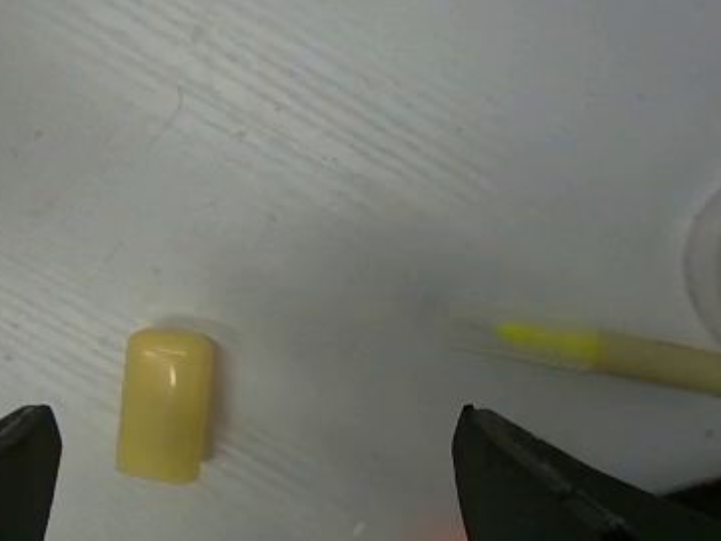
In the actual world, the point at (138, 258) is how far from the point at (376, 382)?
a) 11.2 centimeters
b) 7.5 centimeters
b
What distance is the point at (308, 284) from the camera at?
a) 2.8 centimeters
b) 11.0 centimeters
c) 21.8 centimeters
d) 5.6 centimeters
c
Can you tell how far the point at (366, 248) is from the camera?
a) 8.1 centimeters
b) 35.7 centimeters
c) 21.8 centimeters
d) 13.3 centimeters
c
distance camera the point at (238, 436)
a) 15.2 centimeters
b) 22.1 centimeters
b
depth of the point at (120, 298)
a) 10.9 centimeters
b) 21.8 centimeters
b
